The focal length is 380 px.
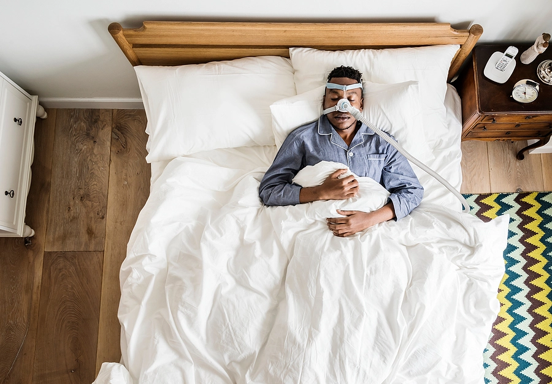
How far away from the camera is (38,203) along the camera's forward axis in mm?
1963

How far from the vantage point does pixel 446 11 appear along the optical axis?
1572 millimetres

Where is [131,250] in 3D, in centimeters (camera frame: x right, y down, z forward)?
(-56, 22, 148)

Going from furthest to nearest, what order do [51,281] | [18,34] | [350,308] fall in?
[51,281] > [18,34] > [350,308]

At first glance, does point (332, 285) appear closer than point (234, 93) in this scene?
Yes

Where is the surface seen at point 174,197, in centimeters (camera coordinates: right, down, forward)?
(-41, 2, 154)

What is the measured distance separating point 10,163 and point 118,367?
44.8 inches

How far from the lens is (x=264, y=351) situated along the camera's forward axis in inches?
48.9

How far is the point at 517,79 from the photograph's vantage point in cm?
163

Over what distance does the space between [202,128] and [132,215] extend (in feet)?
2.14

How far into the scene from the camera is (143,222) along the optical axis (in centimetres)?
153

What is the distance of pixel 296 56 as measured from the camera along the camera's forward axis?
5.41 feet

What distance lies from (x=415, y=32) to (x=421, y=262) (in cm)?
95

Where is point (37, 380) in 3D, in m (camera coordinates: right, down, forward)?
(-1.08, 0.86, 1.74)

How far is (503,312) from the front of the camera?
1.79 metres

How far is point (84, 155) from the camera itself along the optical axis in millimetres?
2020

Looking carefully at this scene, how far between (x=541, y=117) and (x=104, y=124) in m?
2.11

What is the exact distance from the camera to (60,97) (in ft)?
6.61

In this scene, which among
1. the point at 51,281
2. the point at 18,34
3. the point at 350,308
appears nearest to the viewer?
the point at 350,308

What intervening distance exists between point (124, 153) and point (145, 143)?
0.40 ft

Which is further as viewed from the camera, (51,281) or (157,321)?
(51,281)

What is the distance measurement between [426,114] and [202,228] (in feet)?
3.54

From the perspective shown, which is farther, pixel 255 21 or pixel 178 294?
pixel 255 21
